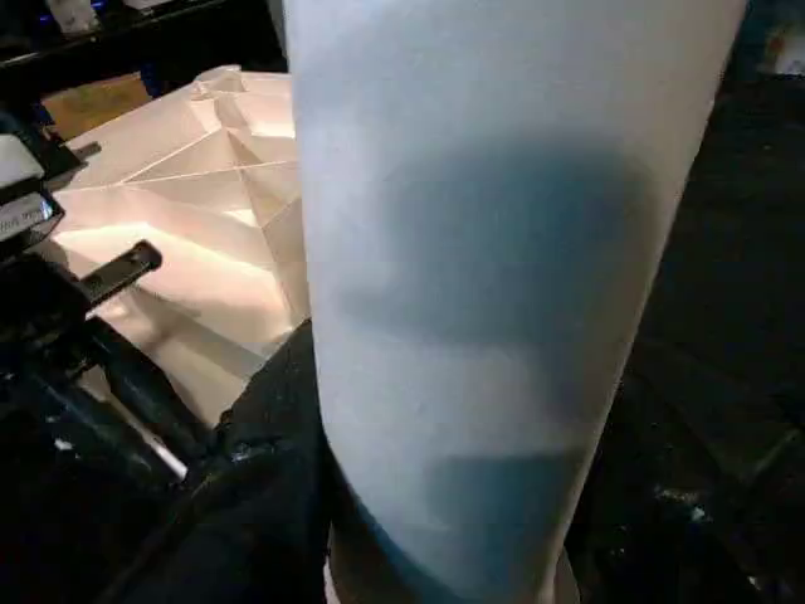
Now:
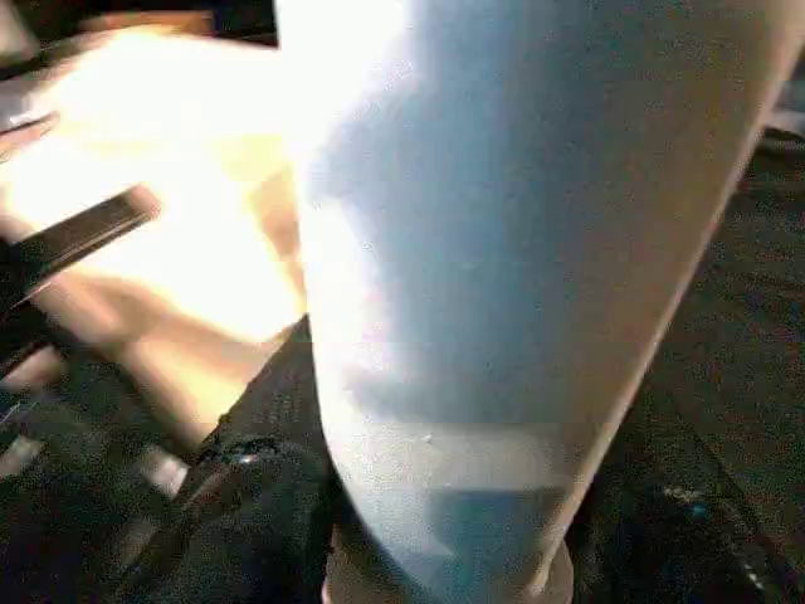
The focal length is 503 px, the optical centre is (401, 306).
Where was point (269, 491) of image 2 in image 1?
on the gripper
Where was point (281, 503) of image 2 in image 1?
on the gripper
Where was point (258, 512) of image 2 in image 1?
on the gripper
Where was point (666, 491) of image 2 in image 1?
on the gripper
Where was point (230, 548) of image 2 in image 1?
on the gripper
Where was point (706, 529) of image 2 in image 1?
on the gripper
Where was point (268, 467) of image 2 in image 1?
on the gripper
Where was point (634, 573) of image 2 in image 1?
on the gripper
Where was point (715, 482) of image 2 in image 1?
on the gripper
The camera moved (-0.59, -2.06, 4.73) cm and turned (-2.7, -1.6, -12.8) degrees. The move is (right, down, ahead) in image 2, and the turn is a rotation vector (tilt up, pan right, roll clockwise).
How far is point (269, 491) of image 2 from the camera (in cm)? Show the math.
Match in image 1: it moves with the camera, so can't triangulate
Estimated depth ~ 6.0 cm
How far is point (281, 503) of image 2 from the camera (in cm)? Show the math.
Match in image 1: it moves with the camera, so can't triangulate
Estimated depth ~ 5.9 cm
